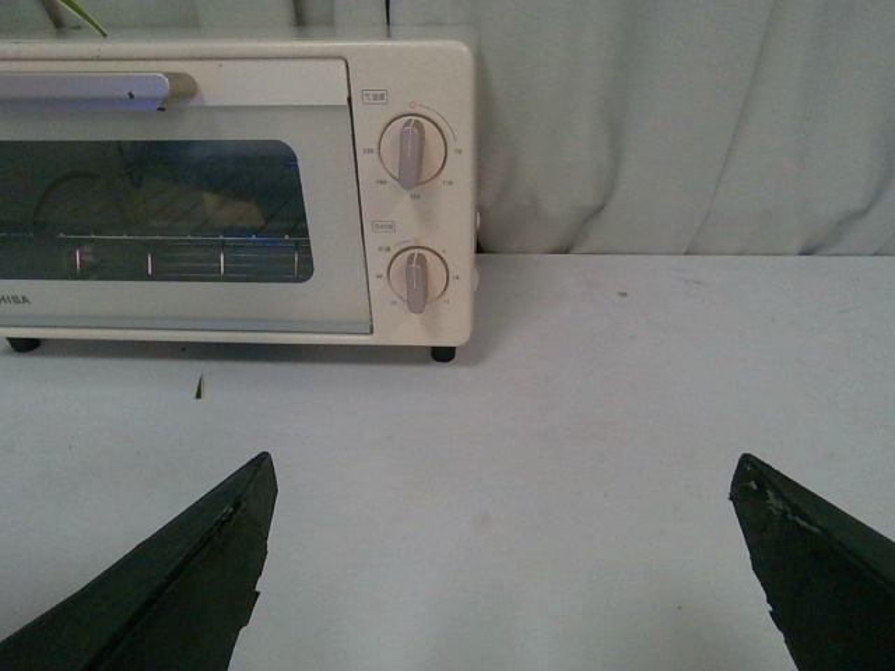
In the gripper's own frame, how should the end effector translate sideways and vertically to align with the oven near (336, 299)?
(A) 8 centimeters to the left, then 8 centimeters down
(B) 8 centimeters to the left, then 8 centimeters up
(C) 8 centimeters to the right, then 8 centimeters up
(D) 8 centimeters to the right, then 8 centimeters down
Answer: A
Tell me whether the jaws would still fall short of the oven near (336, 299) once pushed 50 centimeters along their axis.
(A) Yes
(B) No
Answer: B
